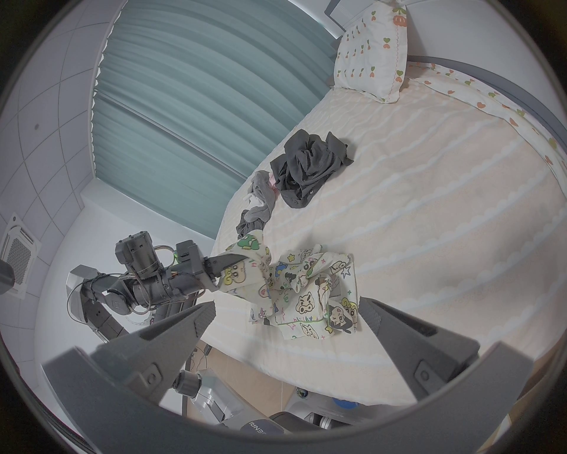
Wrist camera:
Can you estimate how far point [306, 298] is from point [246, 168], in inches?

Looks like 66.6 in.

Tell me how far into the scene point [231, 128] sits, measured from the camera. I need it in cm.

132.1 cm.

